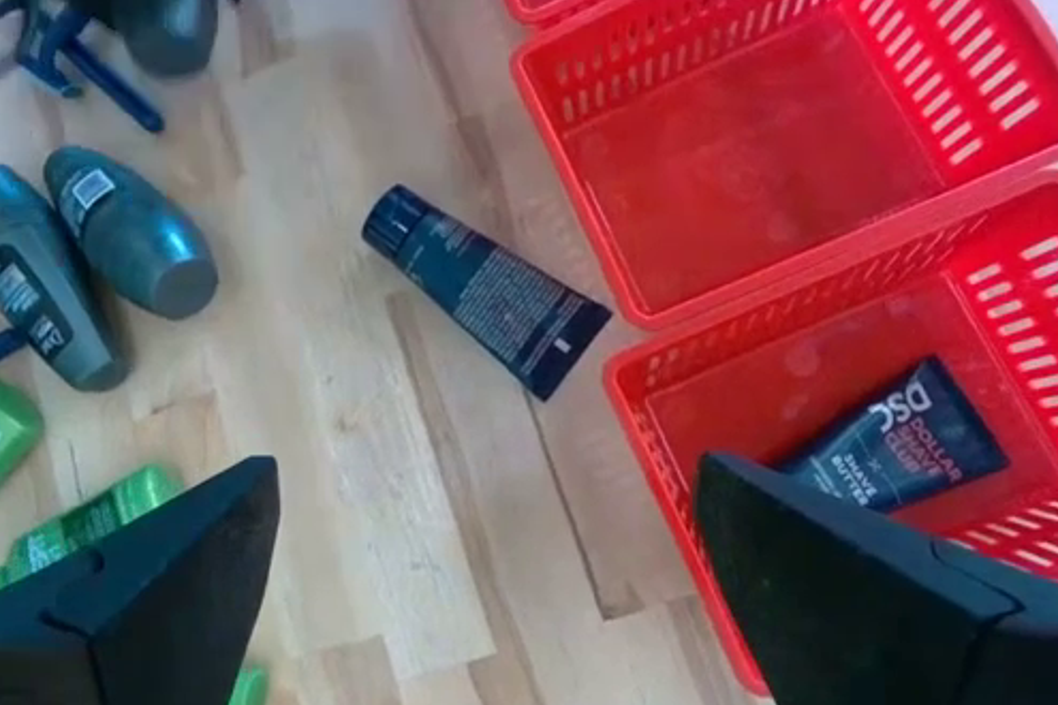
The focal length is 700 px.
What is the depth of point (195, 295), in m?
0.296
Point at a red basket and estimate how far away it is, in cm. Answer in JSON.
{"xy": [1018, 315], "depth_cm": 23.7}
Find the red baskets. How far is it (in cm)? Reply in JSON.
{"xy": [783, 208], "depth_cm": 27.4}
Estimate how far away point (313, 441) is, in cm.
30.1
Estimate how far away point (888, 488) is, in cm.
23.9
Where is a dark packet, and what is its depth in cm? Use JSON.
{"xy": [890, 453], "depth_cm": 24.3}
